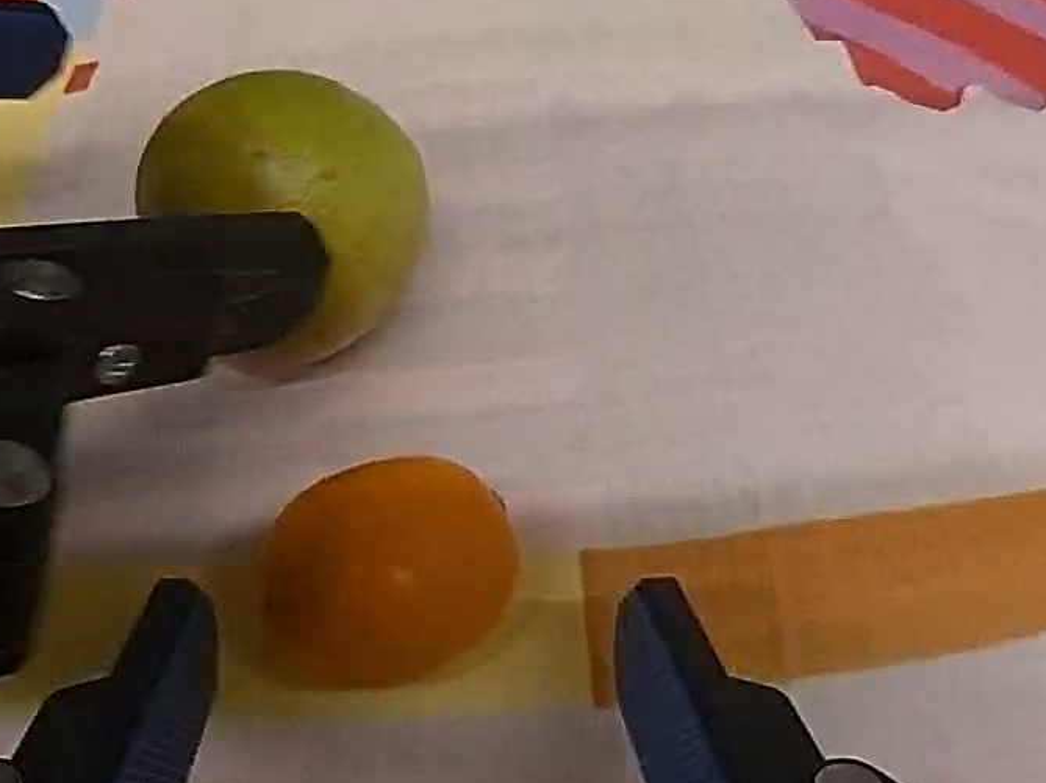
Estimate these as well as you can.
Operator: How wide must the gripper open to fit around the small orange at <386, 566>? No need to be exact.
Robot: 0.03 m
Operator: Please tell me the depth of the small orange at <386, 566> as seen from the camera. No need to be exact.
Robot: 0.12 m
